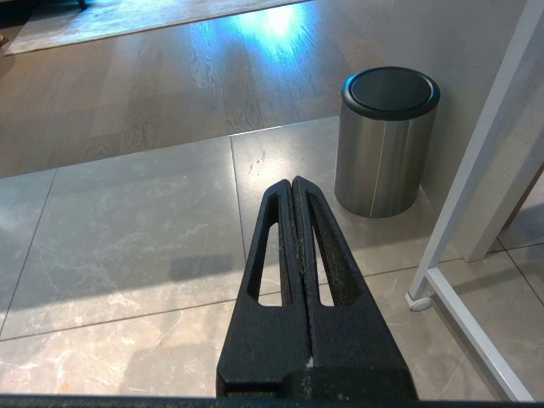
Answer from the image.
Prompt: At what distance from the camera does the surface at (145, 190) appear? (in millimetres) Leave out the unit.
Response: 1089

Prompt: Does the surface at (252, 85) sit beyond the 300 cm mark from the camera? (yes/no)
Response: no

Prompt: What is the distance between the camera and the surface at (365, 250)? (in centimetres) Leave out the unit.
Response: 88.0

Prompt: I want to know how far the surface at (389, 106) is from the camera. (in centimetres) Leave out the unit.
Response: 75.3

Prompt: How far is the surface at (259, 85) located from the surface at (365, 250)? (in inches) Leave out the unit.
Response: 32.1

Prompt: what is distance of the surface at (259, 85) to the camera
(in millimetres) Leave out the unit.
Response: 1400

